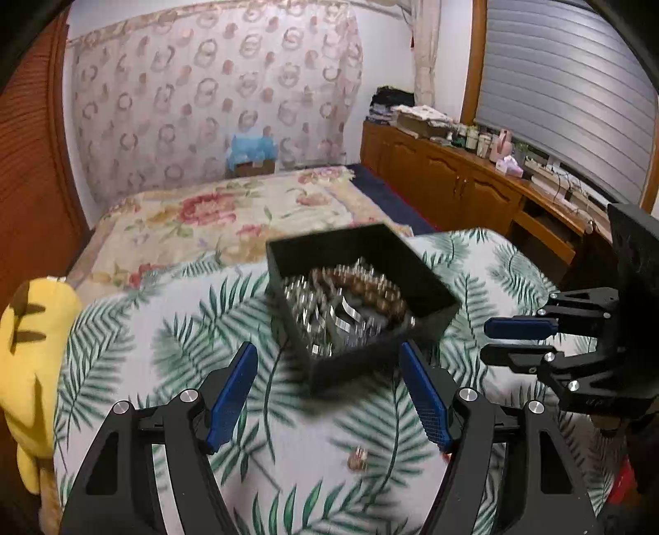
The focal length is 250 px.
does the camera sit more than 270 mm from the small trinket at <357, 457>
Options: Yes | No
No
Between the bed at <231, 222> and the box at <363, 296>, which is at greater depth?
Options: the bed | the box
the bed
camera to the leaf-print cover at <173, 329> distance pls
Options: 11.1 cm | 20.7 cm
20.7 cm
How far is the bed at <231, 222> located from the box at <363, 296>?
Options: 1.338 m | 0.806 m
0.806 m
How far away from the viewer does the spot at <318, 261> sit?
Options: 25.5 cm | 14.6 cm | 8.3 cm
25.5 cm
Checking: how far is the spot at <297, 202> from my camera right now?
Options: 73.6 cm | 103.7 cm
103.7 cm
